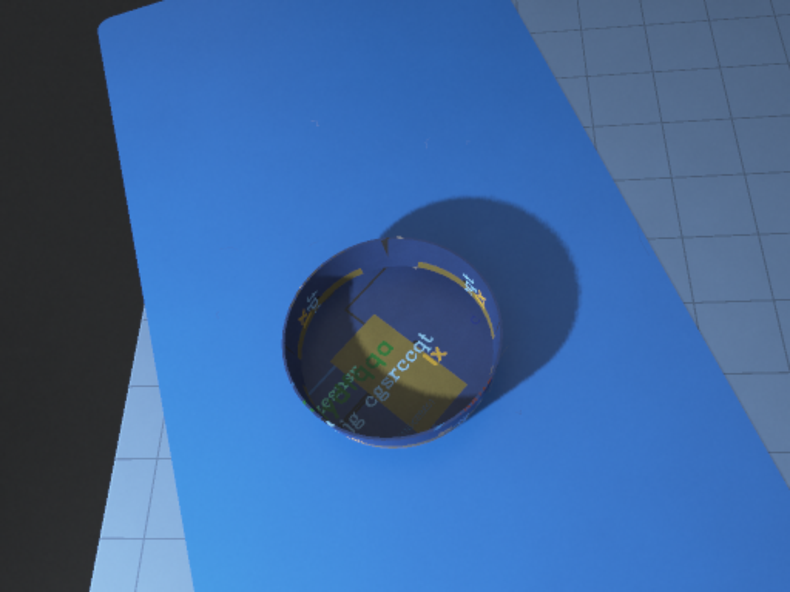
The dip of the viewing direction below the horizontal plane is 62°.
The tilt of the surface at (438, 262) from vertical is 9°.
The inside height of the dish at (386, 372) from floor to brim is 2.5 cm.
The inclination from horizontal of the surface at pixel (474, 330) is 0°.
